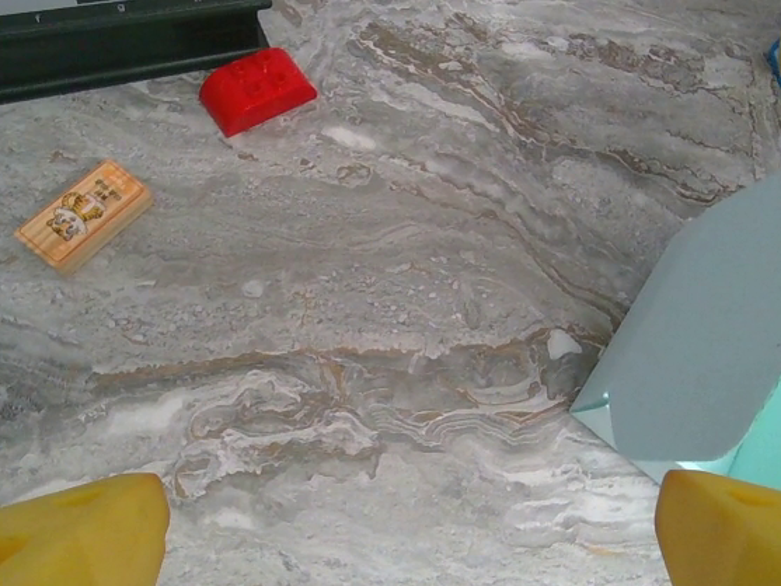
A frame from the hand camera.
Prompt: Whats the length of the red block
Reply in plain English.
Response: In real life, the red block is about 59 millimeters long.

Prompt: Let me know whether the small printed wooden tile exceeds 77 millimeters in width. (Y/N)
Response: N

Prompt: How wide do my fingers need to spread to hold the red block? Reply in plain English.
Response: The width across the red block works out to 36 millimeters.

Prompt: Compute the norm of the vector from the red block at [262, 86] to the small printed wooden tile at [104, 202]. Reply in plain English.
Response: Taking depth into account, the red block at [262, 86] and the small printed wooden tile at [104, 202] are 111 millimeters apart.

